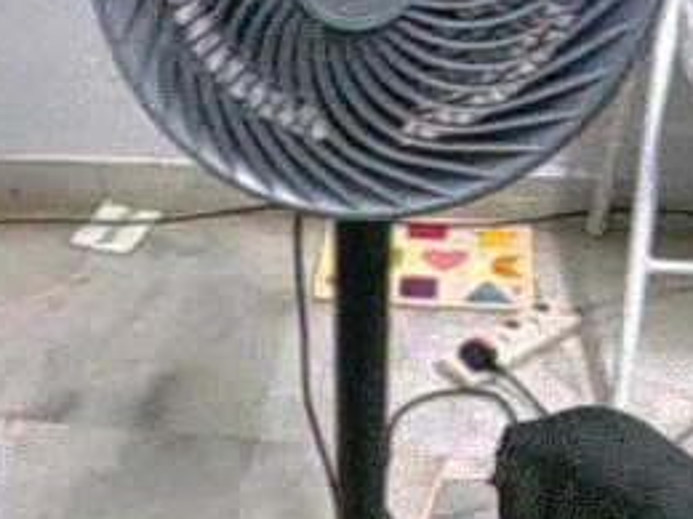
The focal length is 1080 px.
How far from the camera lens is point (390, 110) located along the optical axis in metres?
0.528

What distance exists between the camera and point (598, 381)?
127.4 centimetres

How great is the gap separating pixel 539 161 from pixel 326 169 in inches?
3.87

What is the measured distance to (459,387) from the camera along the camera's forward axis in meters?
1.267

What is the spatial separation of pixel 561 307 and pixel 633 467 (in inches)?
51.84

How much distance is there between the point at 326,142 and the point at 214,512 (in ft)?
2.170

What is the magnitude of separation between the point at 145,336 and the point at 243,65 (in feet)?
2.804

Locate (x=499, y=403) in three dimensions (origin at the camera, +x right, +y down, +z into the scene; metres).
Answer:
(0.166, 0.162, 1.247)

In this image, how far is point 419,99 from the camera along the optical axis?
524 millimetres

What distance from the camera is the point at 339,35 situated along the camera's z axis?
0.515 m

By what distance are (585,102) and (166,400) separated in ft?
2.712

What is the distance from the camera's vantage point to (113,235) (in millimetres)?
1522

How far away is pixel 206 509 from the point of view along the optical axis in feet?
3.637

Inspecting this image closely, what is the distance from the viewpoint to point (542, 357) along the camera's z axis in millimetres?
1309

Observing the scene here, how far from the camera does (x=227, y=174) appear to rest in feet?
1.807

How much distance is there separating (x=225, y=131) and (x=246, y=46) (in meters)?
0.043

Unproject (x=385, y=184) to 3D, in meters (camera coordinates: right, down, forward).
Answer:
(0.016, -0.035, 0.546)

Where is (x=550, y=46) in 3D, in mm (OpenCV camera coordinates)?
(85, -90, 509)
